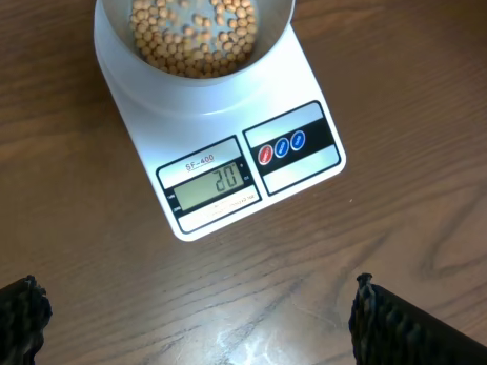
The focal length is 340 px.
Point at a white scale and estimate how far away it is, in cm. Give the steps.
Position in the image: (236, 139)
Endpoints: (127, 127), (302, 51)
Size in the image = √((302 − 127)² + (127 − 51)²) = 191 px
True size ≈ 15.1 cm
Distance from the camera = focal length × true size / size in the image = 340 × 15.1 / 191 = 26.9 cm
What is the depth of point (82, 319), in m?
0.266
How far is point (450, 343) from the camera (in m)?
0.066
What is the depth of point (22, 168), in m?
0.269
